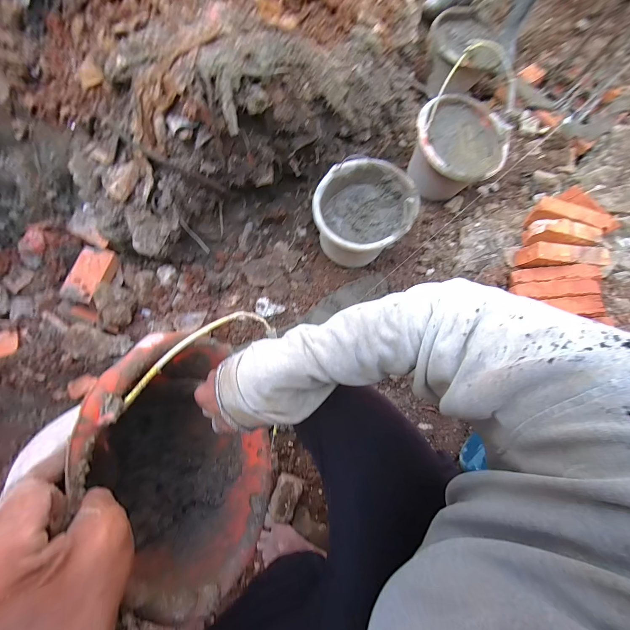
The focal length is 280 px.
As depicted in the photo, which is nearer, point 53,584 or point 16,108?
point 53,584

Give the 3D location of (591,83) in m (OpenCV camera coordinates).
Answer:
(1.076, -0.902, 1.089)

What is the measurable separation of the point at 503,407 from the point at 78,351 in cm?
89.3

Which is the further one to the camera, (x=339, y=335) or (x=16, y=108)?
(x=16, y=108)

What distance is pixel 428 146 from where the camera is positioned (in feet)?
2.552

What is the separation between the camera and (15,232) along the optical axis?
915mm

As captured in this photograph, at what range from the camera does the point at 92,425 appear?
22.2 cm

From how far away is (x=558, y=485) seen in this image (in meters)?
0.158

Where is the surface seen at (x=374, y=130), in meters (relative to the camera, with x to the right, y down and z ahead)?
(0.186, -0.575, 0.872)

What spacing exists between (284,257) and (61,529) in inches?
29.95

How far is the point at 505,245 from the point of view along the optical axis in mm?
738

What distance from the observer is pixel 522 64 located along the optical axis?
3.964 feet

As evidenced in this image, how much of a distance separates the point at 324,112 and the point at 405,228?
361mm

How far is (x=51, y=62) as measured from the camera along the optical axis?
762 millimetres

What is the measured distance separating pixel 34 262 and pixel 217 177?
2.288ft

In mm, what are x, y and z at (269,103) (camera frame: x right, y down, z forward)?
(-99, -461, 610)

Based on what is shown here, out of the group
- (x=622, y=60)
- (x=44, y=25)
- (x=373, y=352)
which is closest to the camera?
(x=373, y=352)

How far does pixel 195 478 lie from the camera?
419mm

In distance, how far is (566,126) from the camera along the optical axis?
1.025 metres

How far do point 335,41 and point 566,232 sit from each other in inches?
30.77

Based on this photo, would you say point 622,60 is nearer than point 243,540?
No

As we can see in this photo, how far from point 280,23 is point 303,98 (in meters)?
0.194

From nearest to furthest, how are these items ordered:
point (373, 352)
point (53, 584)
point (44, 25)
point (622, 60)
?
point (53, 584), point (373, 352), point (44, 25), point (622, 60)
